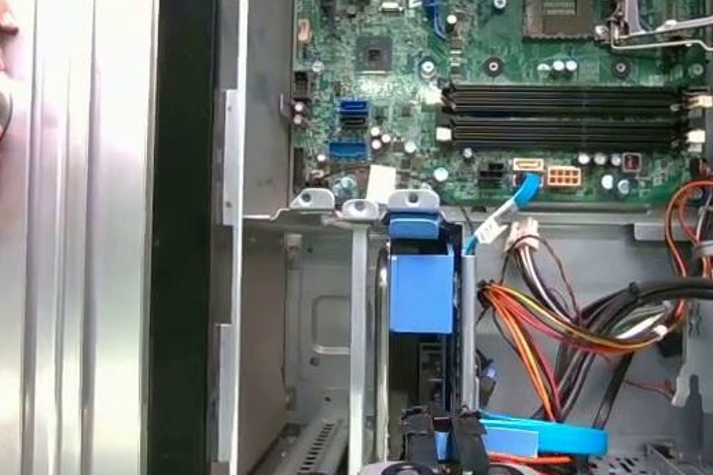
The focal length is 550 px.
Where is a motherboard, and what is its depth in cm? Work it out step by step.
Pixel: (460, 67)
Edges: (296, 51), (707, 56)
Size in the image = sqrt((707 - 296)^2 + (56 - 51)^2) = 411 px
Actual size: about 24.7 cm
Distance from the camera = focal length * actual size / size in the image = 550 * 24.7 / 411 = 33.1 cm
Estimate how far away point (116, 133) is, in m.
0.356
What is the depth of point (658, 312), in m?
0.305
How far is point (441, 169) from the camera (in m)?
0.322
